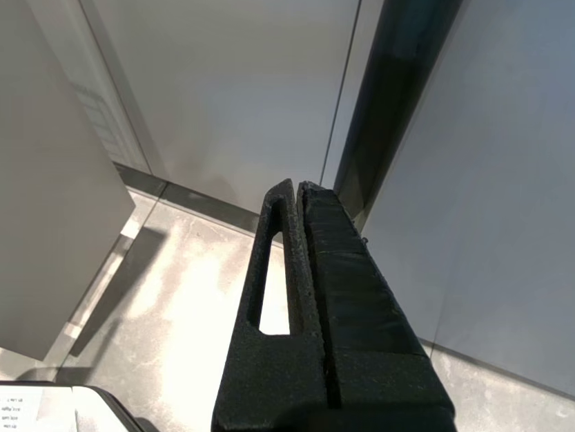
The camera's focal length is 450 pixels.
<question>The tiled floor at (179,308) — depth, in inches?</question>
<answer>Estimated at 31.8 inches.</answer>
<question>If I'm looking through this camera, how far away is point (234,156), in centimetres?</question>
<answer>Somewhere near 64.1 centimetres.</answer>
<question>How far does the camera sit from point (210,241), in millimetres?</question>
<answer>The depth is 860 millimetres.</answer>
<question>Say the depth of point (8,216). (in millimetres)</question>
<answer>Depth: 494 millimetres.</answer>
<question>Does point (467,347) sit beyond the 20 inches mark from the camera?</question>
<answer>Yes.</answer>
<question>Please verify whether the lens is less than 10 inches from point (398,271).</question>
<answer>No.</answer>
